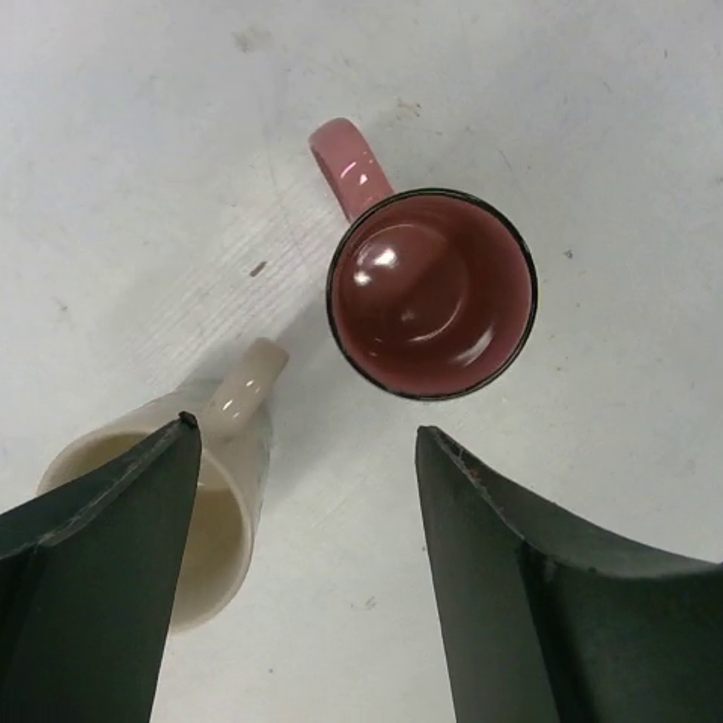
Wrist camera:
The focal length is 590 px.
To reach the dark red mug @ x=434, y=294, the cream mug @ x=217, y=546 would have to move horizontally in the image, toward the right.
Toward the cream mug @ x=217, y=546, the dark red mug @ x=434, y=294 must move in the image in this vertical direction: down.
